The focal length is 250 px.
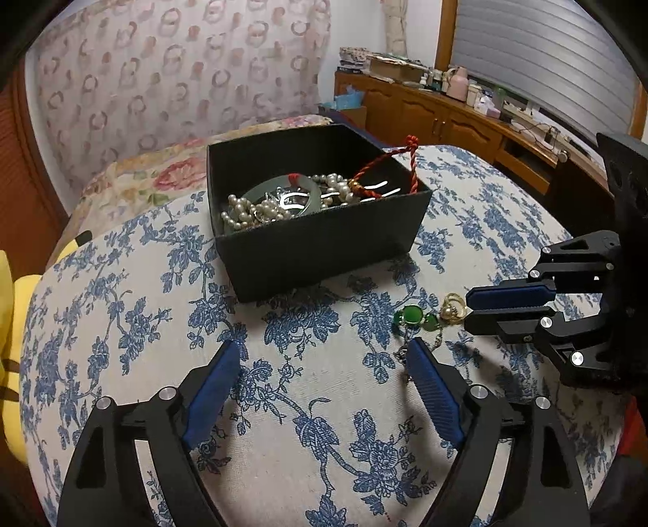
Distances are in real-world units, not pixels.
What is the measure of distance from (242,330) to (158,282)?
80 millimetres

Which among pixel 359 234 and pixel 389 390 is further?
pixel 359 234

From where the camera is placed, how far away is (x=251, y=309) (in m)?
0.146

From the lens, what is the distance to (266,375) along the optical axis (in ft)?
0.400

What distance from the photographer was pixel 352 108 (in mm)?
1511

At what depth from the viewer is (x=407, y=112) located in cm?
128.8

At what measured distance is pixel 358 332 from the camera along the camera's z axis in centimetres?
14.0

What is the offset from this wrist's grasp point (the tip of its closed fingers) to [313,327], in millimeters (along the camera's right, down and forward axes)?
(-6, -5, 10)

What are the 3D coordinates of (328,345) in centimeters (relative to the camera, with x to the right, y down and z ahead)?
(0.2, 3.9, 13.4)

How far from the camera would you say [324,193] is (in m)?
0.165

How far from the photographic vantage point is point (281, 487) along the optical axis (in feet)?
0.279

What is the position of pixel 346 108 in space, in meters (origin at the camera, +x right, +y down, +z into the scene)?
(0.166, -1.214, 1.507)

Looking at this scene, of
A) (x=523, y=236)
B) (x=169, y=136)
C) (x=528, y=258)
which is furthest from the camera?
(x=169, y=136)

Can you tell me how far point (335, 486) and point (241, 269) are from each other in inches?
4.69

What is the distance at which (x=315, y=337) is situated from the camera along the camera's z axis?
0.450 feet

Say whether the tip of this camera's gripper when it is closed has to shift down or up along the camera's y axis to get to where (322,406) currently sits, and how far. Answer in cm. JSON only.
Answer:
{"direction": "down", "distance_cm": 3.1}

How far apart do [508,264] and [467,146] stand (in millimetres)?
1271

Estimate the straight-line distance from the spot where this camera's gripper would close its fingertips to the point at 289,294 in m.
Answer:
0.040

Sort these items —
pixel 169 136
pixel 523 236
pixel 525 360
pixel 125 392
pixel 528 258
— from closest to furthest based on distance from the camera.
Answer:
pixel 125 392, pixel 525 360, pixel 528 258, pixel 523 236, pixel 169 136

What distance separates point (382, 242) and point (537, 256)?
0.634ft

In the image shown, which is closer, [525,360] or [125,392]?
[125,392]

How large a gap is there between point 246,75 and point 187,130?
0.602 m

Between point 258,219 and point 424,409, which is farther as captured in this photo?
point 258,219

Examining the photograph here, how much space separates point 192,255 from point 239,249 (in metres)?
0.084

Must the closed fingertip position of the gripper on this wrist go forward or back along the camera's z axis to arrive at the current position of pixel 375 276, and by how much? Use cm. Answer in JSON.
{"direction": "forward", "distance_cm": 3.6}

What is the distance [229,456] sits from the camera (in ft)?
0.304

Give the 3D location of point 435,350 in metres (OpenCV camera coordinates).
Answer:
(0.066, 0.044, 0.133)
